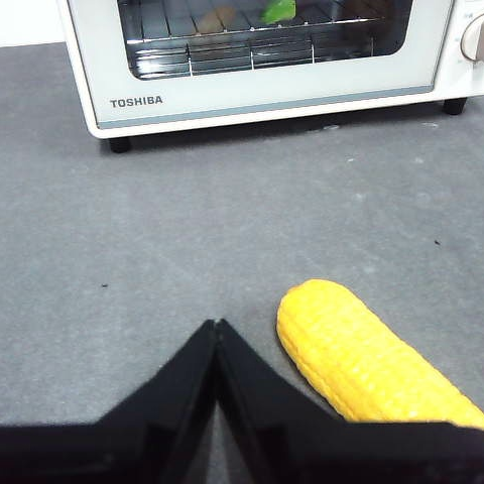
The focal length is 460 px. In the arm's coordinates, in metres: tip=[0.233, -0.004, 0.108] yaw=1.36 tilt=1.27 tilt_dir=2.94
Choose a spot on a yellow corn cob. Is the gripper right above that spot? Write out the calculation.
Yellow corn cob: pixel (369, 368)
Going straight down, the gripper lands: below the picture
Offset right in the picture ≈ 0.059 m
Offset up in the picture ≈ 0.038 m
Picture right, in the arm's axes = (cos(yaw), sin(yaw)) = (cos(1.36), sin(1.36)) = (0.209, 0.978)
Picture up, in the arm's axes = (-sin(yaw), cos(yaw)) = (-0.978, 0.209)
Move = offset right × picture right + offset up × picture up = 0.059 × (0.209, 0.978) + 0.038 × (-0.978, 0.209) = (-0.025, 0.066) m
New position = tip + move = (0.233, -0.004) + (-0.025, 0.066) = (0.208, 0.062) m
Distance to move = √((-0.025)² + 0.066²) = 0.071 m
Lined up (within 0.02 m)? 0.071 ≥ 0.02, so no
